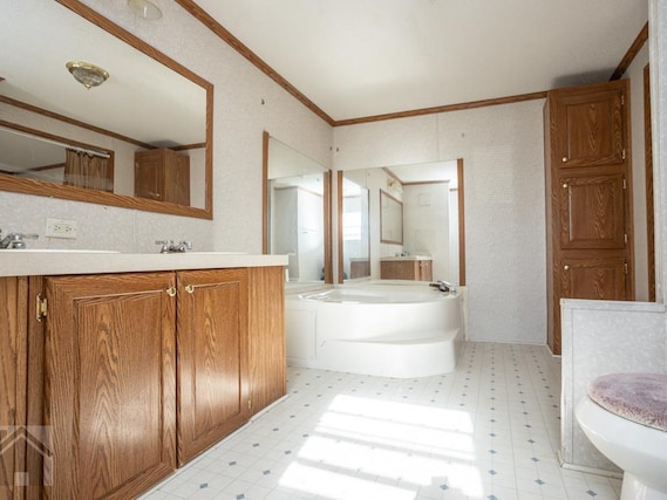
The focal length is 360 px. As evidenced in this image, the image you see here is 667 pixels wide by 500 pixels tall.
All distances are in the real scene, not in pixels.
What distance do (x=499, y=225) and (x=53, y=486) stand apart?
3.70 meters

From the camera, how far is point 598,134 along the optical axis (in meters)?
2.92

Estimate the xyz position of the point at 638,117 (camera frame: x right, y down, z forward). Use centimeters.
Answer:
(235, -102, 266)

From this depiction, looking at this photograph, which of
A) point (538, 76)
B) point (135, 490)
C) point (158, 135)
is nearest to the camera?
point (135, 490)

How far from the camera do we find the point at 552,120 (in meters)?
3.06

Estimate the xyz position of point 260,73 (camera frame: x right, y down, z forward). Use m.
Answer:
(-0.59, -1.45, 2.93)

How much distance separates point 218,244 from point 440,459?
182cm

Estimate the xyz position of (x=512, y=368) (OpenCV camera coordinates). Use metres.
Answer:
(1.41, 0.93, 2.74)

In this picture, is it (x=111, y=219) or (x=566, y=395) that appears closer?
(x=566, y=395)

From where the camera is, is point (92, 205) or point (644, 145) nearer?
point (92, 205)

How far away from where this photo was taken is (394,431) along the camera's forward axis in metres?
1.78

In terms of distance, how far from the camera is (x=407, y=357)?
2.54m

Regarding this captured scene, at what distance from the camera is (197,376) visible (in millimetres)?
1494

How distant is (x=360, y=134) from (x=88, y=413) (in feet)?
12.4

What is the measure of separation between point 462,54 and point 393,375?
8.37 feet

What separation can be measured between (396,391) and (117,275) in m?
1.78

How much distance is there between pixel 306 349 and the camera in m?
2.86

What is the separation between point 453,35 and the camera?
2.57m

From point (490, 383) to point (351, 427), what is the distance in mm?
1154

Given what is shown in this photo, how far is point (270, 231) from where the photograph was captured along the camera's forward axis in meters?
3.01

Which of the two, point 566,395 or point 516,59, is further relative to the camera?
point 516,59

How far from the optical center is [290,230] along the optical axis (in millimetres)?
3339

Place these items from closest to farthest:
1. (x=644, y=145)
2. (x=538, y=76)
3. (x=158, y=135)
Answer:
1. (x=158, y=135)
2. (x=644, y=145)
3. (x=538, y=76)
